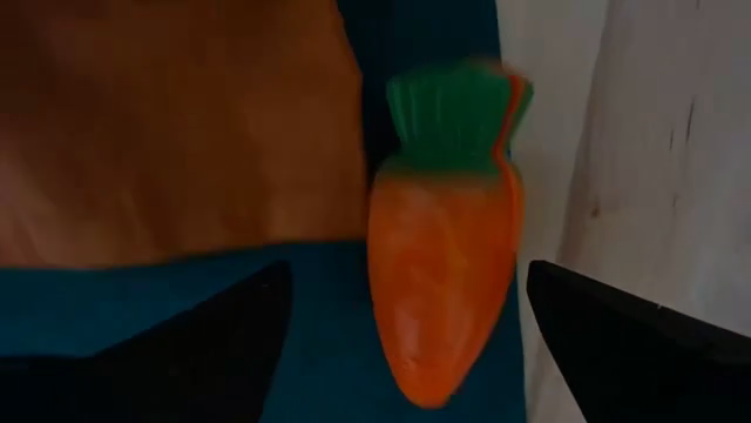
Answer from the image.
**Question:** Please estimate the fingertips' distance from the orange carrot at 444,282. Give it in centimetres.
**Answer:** 2.1

